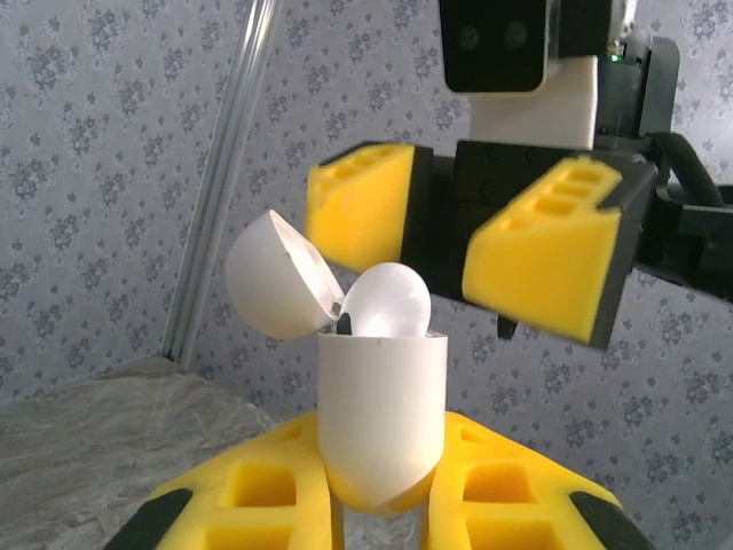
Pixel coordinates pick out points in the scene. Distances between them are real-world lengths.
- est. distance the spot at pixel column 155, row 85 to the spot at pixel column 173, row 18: 95 millimeters
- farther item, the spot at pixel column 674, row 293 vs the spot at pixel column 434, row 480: the spot at pixel column 674, row 293
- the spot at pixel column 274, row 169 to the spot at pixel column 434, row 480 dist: 756 millimeters
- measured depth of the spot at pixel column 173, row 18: 627 millimeters
